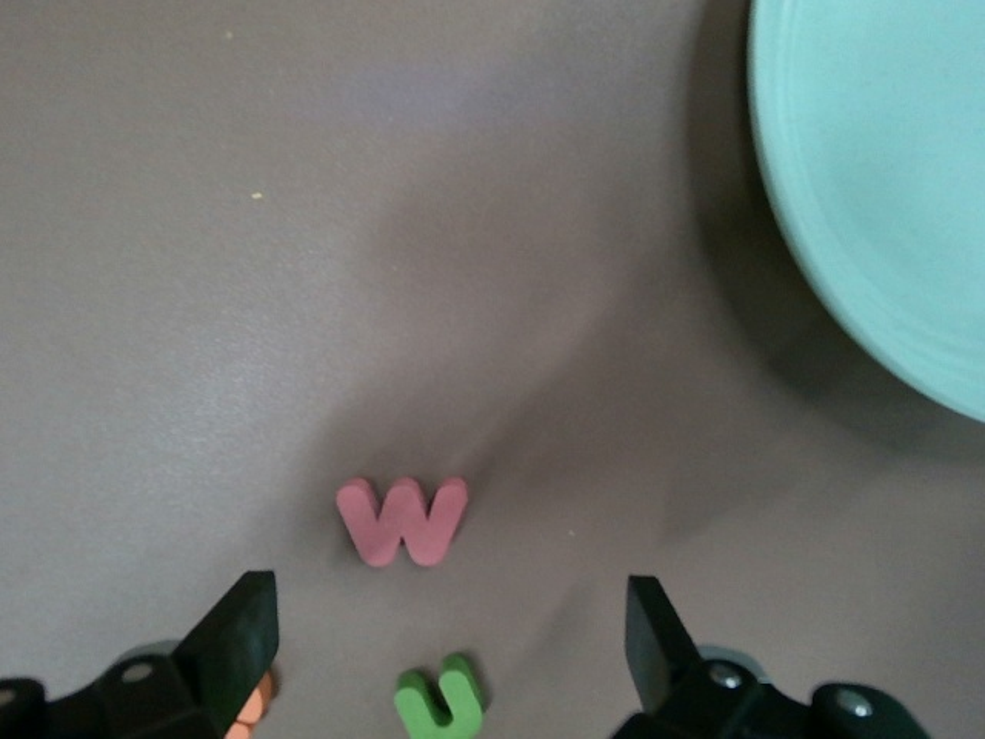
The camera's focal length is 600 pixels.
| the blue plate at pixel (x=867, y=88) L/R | right |
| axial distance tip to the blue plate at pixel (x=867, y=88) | 0.9 cm |
